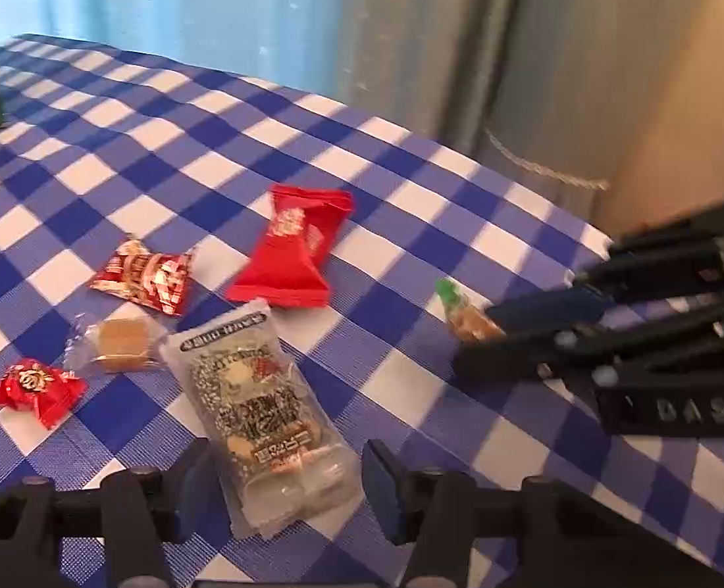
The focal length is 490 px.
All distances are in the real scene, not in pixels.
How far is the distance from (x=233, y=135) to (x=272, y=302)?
0.495ft

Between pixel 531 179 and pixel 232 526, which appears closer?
pixel 232 526

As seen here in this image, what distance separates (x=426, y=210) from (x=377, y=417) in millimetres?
136

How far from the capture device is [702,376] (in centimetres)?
10.2

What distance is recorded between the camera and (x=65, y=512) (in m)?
0.075

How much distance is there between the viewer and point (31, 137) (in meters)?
0.281

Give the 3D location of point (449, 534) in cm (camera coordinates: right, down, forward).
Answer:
(1.6, 4.0, 7.4)

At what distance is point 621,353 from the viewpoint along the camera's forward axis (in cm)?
13.3

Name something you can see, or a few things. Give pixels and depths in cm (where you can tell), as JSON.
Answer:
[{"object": "checked tablecloth", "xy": [433, 190], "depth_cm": 29.5}, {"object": "small red candy", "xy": [38, 387], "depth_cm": 15.6}, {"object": "red patterned candy", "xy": [145, 274], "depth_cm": 20.6}, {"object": "clear-wrapped brown sweet", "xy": [120, 344]}, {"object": "larger red packet", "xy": [291, 249], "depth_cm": 21.0}, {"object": "long clear snack packet", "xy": [262, 400]}]

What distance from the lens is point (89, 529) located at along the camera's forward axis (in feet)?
0.254

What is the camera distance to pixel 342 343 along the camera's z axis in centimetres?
21.2

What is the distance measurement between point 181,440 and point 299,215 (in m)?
0.108

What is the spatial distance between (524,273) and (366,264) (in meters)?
0.089

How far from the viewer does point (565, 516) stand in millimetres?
81

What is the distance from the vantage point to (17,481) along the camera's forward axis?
14.4 cm

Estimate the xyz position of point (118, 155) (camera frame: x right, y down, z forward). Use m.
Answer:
(-0.150, -0.090, 0.274)

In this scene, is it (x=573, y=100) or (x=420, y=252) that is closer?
(x=420, y=252)

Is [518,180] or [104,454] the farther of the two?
[518,180]
